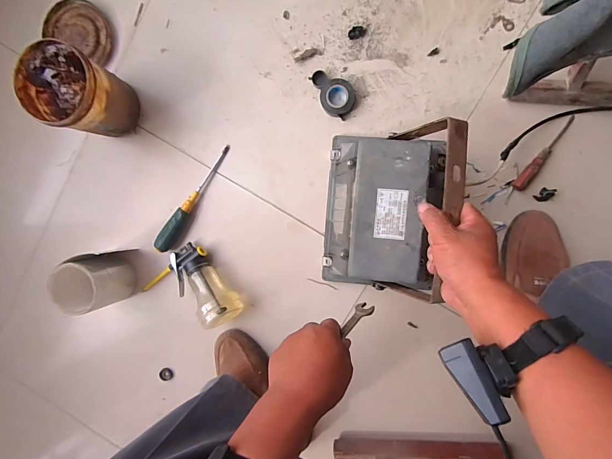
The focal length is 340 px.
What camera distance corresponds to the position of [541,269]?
0.491 m

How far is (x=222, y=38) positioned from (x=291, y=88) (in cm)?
14.9

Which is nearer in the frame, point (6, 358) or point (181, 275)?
point (181, 275)

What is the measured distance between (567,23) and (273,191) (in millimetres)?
459

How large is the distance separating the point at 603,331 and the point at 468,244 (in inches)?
8.42

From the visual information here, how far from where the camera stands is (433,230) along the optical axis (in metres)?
0.359

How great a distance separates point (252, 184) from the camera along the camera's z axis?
637 millimetres

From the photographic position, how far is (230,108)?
2.066 ft

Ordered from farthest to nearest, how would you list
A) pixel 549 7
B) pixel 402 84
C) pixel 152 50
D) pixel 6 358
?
pixel 6 358, pixel 152 50, pixel 402 84, pixel 549 7

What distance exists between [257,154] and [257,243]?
163 millimetres

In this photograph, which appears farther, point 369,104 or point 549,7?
point 369,104

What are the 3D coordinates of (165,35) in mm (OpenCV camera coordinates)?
(-244, -338, 632)

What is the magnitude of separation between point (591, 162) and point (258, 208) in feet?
1.867

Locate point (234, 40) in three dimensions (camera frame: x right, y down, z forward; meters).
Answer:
(-0.121, -0.325, 0.616)

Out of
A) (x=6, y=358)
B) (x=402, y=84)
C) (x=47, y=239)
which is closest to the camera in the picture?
(x=402, y=84)

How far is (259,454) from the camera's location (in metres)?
0.268

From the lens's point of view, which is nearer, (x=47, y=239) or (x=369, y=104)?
(x=369, y=104)

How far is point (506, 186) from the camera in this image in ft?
1.827

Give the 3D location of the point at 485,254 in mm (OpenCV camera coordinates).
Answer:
(177, 25, 322)

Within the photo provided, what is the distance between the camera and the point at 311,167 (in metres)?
0.611

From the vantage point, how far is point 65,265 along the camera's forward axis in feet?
1.879

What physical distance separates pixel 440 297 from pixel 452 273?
0.172 ft

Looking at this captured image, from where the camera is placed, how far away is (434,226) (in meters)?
0.358
